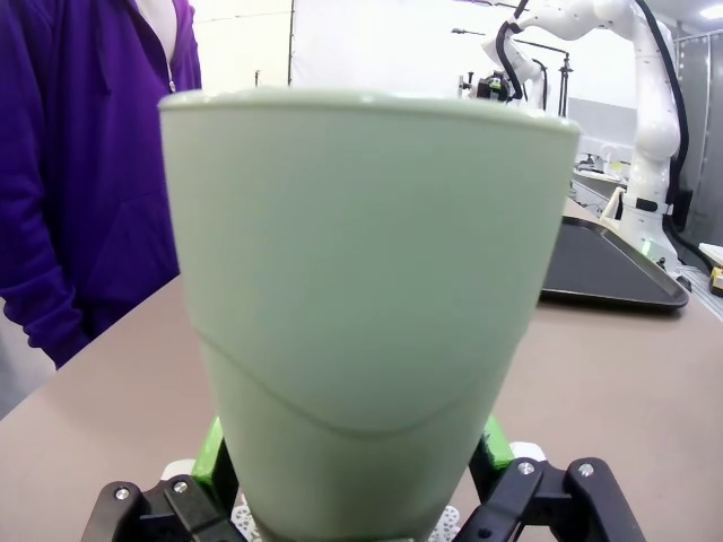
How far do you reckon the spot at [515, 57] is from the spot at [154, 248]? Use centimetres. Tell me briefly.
I'd say 102.5cm.
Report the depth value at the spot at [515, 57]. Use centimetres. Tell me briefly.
Around 97.0cm.
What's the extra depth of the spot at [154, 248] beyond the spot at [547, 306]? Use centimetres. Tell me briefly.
Close to 15.0cm.
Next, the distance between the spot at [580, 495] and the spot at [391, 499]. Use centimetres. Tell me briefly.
approx 4.8cm
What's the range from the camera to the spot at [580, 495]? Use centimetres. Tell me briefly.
Its depth is about 8.1cm.
